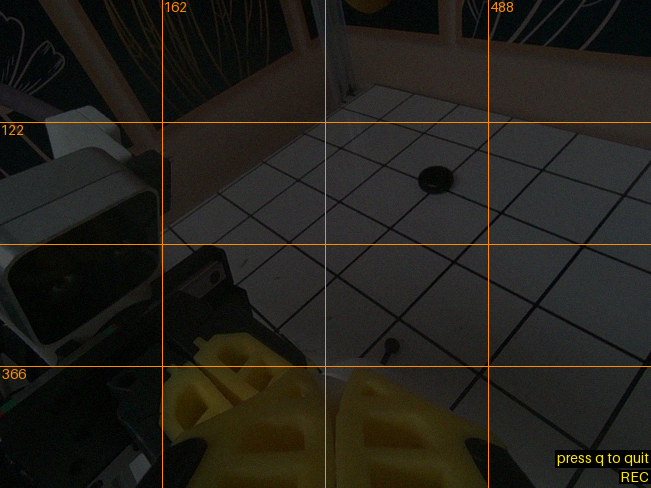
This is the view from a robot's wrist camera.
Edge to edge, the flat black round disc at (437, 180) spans 4.9 cm.
